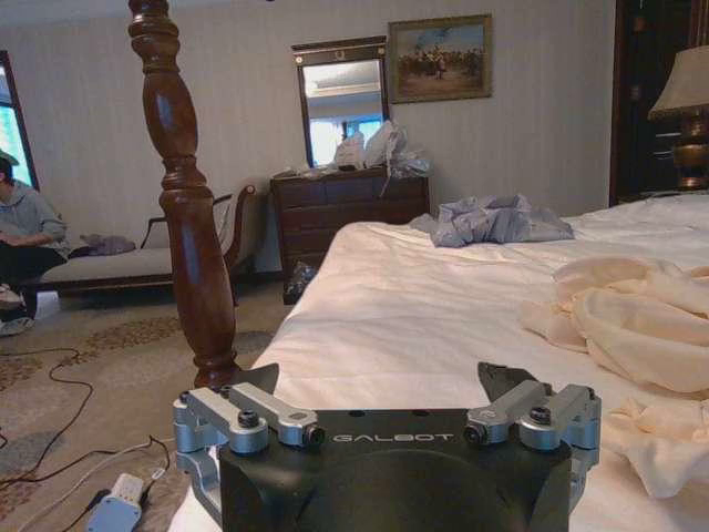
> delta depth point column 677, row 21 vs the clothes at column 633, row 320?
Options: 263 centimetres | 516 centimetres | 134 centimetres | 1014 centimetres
263 centimetres
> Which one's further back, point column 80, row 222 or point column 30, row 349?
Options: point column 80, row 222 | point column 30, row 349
point column 80, row 222
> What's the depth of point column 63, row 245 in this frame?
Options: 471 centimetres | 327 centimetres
327 centimetres
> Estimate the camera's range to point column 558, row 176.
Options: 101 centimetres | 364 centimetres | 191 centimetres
364 centimetres
